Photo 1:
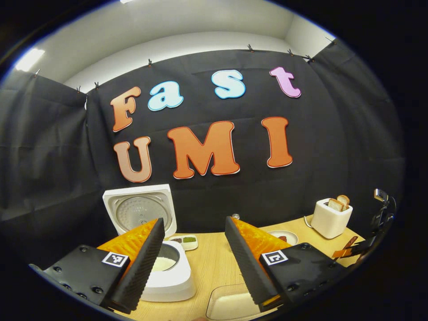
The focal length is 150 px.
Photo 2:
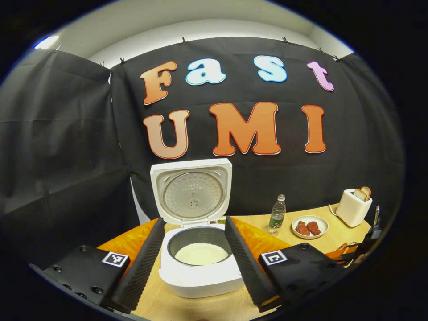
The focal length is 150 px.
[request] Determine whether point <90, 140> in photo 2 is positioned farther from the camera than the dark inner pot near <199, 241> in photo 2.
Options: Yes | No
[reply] Yes
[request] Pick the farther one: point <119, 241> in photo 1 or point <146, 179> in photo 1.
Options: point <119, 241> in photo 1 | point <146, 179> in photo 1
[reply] point <146, 179> in photo 1
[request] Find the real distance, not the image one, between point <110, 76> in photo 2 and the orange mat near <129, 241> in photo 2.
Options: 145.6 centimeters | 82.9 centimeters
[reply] 145.6 centimeters
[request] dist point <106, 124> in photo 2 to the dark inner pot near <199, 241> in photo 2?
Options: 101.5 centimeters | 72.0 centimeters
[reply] 101.5 centimeters
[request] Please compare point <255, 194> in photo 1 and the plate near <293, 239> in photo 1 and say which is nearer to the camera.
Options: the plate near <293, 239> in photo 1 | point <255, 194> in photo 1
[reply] the plate near <293, 239> in photo 1
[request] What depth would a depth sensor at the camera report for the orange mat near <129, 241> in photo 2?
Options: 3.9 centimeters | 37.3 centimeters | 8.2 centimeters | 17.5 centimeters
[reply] 8.2 centimeters
